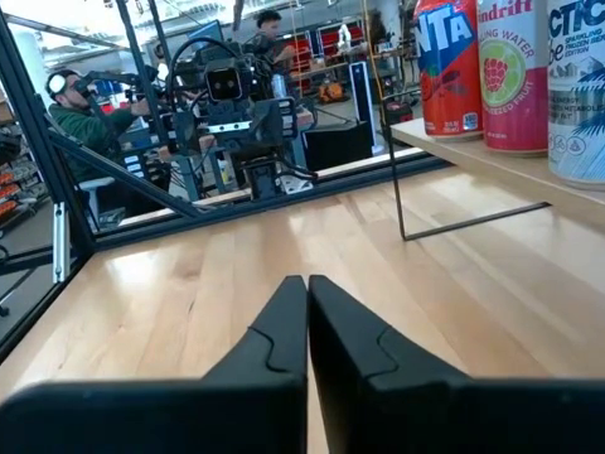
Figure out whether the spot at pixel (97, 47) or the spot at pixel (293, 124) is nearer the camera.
spot at pixel (293, 124)

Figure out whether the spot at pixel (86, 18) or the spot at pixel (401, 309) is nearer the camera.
spot at pixel (401, 309)

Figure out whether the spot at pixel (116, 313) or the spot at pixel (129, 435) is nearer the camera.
spot at pixel (129, 435)

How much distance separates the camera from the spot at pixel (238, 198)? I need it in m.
0.809

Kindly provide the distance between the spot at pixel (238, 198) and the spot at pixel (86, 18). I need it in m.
3.631

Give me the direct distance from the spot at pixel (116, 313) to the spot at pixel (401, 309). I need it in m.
0.351

